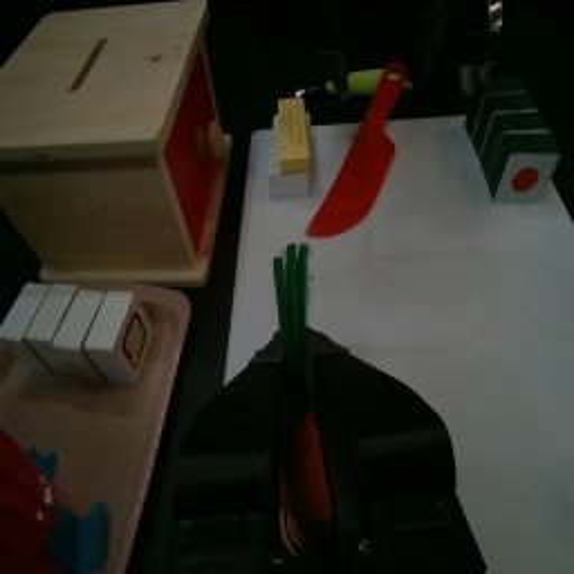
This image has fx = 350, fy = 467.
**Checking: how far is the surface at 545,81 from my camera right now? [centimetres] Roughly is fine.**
38

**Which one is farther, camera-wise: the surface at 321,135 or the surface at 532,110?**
surface at 321,135

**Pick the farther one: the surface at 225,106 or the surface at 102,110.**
surface at 225,106

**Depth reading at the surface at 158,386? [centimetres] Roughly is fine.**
24

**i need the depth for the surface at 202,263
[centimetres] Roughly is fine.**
28

